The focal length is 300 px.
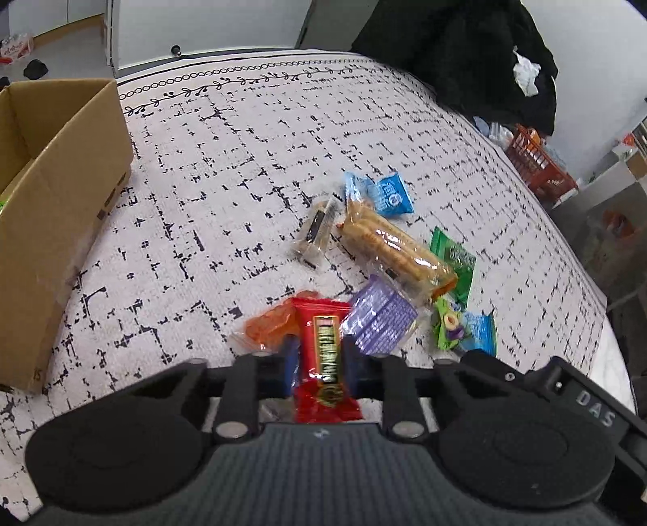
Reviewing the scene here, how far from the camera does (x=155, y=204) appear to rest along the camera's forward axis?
0.680 feet

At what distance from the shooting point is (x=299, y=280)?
0.687 ft

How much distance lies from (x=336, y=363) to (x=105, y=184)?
18.8 cm

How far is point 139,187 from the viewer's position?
210mm

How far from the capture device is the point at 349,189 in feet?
0.836

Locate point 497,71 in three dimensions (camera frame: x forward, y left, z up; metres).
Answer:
(0.400, -0.335, 0.375)

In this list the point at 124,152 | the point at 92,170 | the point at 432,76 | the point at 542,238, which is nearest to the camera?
the point at 92,170

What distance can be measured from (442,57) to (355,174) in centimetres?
32.3

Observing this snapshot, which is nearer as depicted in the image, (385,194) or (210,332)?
(210,332)

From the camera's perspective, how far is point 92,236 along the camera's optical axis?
16.5 centimetres

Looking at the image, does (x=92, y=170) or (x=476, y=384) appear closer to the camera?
(x=476, y=384)

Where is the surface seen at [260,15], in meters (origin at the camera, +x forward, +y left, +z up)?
(0.963, 0.267, 1.138)

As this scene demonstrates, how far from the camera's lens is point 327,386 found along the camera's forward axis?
0.123 m

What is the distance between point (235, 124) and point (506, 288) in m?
0.324

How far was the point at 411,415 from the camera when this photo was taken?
0.214 feet

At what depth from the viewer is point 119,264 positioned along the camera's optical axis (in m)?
0.175

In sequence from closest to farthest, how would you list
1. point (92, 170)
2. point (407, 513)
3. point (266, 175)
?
point (407, 513), point (92, 170), point (266, 175)

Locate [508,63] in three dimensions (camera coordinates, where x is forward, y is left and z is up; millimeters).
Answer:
(384, -358, 391)

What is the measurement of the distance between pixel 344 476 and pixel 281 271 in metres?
0.170

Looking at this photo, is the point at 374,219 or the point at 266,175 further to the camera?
the point at 266,175

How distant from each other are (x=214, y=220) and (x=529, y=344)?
12.14 inches

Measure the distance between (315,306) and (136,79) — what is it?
1.168 feet

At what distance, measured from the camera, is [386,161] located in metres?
0.307
